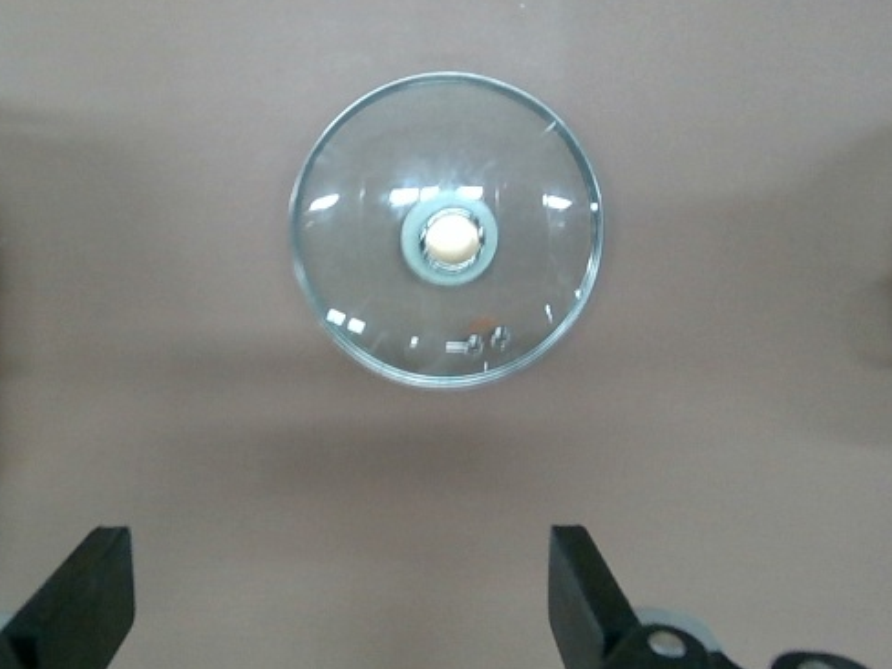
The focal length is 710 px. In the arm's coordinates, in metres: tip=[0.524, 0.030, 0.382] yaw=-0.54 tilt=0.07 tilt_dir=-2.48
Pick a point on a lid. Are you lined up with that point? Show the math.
Lid: pixel (448, 220)
Where the gripper would land: (386, 280)
Gap right in the picture ≈ 0.047 m
Gap up in the picture ≈ 0.048 m
Picture right, in the arm's axes = (cos(yaw), sin(yaw)) = (cos(-0.54), sin(-0.54)) = (0.858, -0.514)
Picture up, in the arm's axes = (-sin(yaw), cos(yaw)) = (0.514, 0.858)
Move = gap right × picture right + gap up × picture up = 0.047 × (0.858, -0.514) + 0.048 × (0.514, 0.858) = (0.065, 0.017) m
New position = tip + move = (0.524, 0.030) + (0.065, 0.017) = (0.589, 0.047) m
Distance to move = √(0.065² + 0.017²) = 0.067 m
Lined up (within 0.02 m)? 0.067 ≥ 0.02, so no
